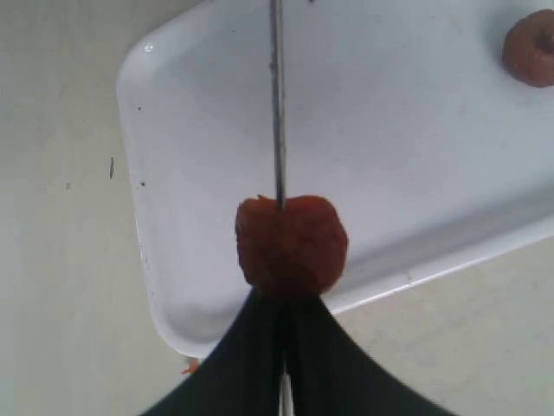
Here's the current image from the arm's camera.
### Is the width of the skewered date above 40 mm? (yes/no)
no

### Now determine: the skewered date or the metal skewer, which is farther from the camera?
the metal skewer

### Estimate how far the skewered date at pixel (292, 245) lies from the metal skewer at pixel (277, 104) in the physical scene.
approximately 137 mm

